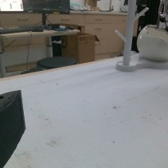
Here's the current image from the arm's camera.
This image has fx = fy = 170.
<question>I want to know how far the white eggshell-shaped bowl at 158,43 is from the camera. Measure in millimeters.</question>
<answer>approximately 510 mm</answer>
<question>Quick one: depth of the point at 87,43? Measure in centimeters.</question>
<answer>approximately 244.1 cm</answer>
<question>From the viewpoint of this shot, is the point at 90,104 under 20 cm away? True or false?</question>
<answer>false</answer>
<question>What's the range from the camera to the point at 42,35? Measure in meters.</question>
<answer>approximately 1.482 m</answer>
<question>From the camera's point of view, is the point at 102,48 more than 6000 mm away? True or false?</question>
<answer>false</answer>
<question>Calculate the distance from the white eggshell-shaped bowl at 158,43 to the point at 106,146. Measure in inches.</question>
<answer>approximately 16.2 in</answer>
